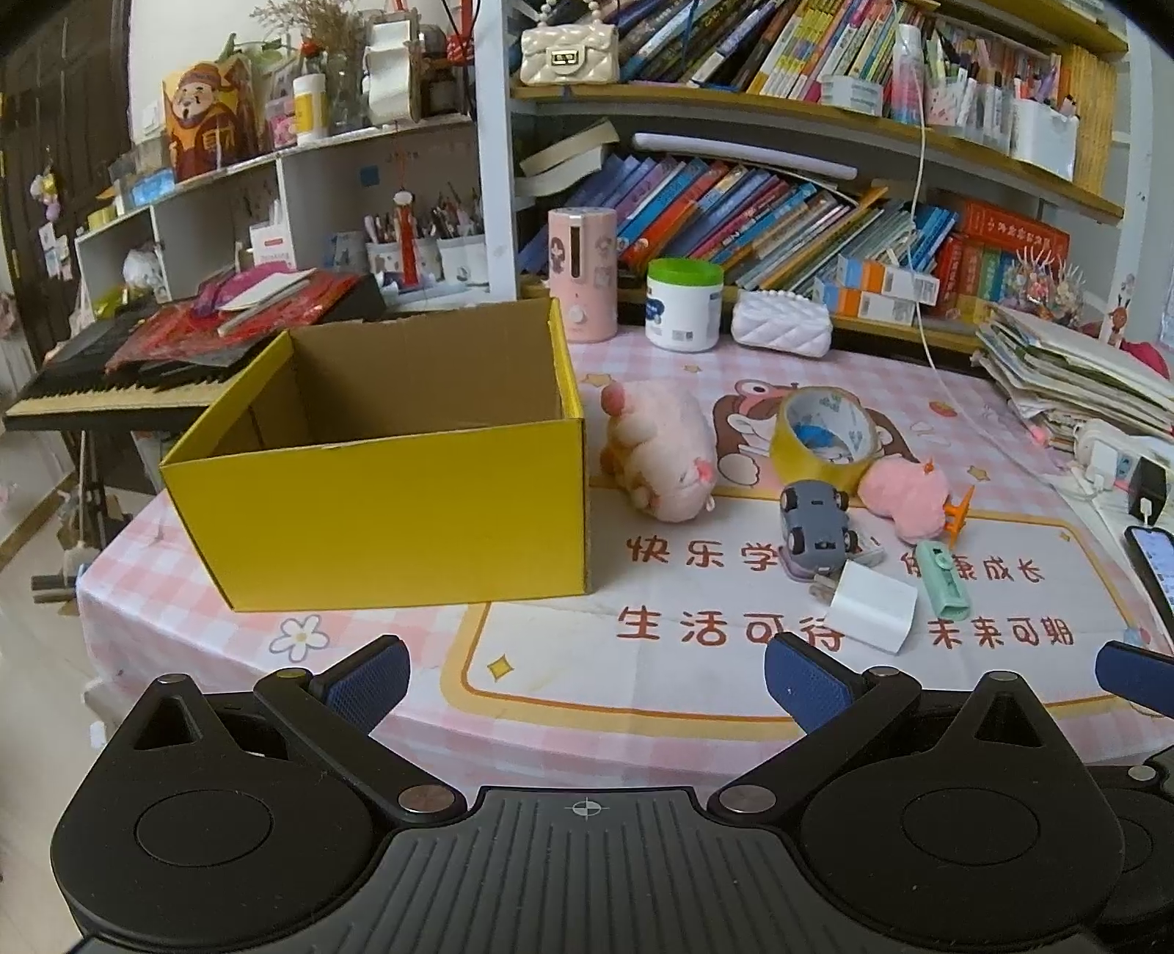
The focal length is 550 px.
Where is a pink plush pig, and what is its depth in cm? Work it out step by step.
Location: (661, 459)
Edges: (658, 379), (658, 520)
Apparent size = 520 - 379 = 141 px
True size ≈ 9.9 cm
Distance from the camera = focal length × true size / apparent size = 550 × 9.9 / 141 = 38.6 cm
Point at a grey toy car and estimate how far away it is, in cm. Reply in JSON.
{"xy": [815, 525], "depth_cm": 31.4}
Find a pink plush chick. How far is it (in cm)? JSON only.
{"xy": [907, 496], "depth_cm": 34.6}
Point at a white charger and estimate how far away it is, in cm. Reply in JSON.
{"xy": [874, 606], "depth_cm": 27.6}
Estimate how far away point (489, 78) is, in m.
0.526
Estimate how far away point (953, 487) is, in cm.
41.5
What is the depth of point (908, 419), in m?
0.512
